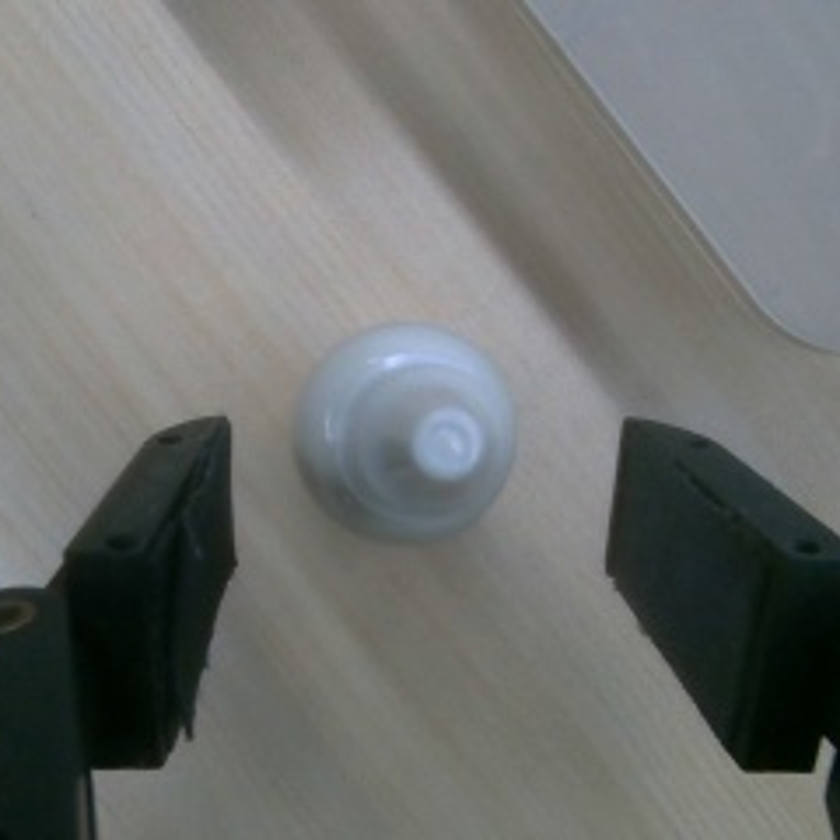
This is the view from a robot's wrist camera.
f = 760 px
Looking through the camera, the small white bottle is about 6 inches away.
